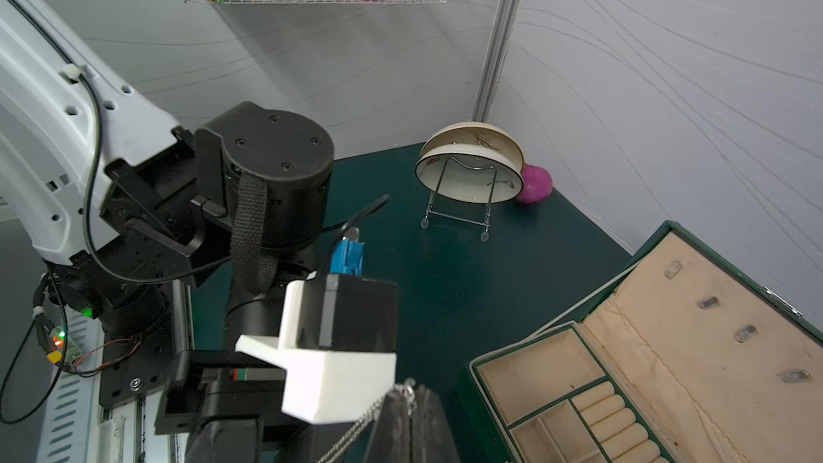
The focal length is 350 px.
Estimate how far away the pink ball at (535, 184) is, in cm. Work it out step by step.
Real size ~ 7.1 cm
Opposite edges: (531, 203), (540, 167)
Size in the image = sqrt((540 - 531)**2 + (203 - 167)**2) = 37 px
Distance = focal length * real size / size in the image = 350 * 7.1 / 37 = 67.2 cm
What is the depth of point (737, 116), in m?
0.497
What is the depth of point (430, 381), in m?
0.449
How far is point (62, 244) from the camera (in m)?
0.311
